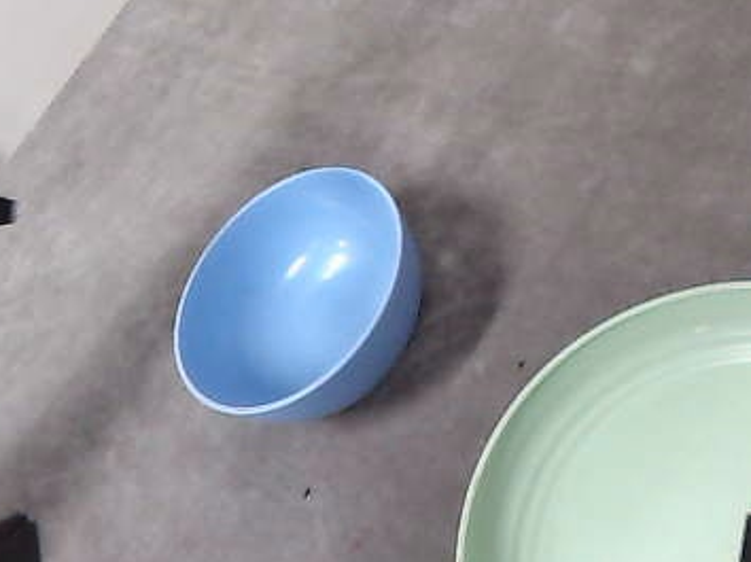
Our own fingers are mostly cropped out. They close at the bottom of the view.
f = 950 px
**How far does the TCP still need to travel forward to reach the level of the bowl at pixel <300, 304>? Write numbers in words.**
Thirty-eight centimetres.

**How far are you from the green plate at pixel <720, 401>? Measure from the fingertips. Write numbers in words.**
Twenty-seven centimetres.

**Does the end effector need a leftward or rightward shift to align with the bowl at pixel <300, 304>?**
Left.

